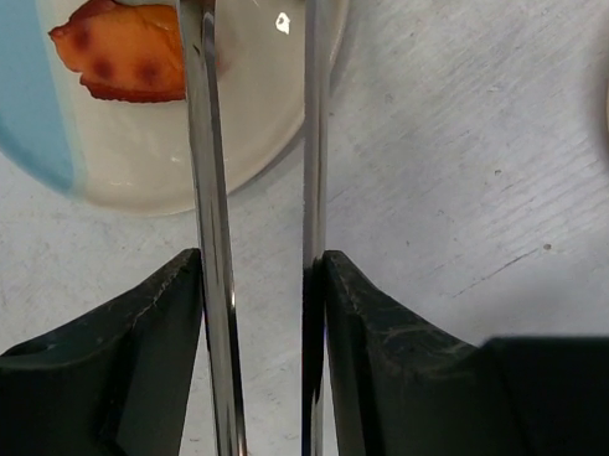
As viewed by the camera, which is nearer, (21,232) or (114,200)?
(114,200)

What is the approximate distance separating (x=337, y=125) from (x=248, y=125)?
1.47 inches

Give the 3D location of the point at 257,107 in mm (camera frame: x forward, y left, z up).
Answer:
(199, 20, 50)

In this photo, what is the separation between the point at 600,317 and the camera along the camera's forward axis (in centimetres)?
19.5

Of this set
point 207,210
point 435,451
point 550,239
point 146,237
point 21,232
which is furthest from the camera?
point 21,232

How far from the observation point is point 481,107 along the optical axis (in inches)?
7.19

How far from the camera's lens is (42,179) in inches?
9.23

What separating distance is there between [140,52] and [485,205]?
0.146 m

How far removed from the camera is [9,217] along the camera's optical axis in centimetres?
26.5

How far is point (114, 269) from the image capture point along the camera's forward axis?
25.5 cm

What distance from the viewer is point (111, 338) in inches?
3.05

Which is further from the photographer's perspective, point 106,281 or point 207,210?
point 106,281

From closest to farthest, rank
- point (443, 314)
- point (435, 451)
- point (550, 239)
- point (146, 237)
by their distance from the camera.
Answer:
point (435, 451), point (550, 239), point (443, 314), point (146, 237)

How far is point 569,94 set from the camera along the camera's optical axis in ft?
0.569

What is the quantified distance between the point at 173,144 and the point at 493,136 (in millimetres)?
133

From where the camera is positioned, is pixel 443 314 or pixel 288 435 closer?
pixel 443 314

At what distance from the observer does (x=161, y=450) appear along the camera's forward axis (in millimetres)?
93

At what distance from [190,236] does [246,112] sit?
2.76 inches

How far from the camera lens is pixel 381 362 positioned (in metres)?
0.068

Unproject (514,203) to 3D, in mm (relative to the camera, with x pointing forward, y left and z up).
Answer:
(190, -80, 9)

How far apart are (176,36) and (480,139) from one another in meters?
0.122

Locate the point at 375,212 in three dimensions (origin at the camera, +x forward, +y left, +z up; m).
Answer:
(0.207, -0.029, 0.007)

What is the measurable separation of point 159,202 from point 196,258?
0.101 metres
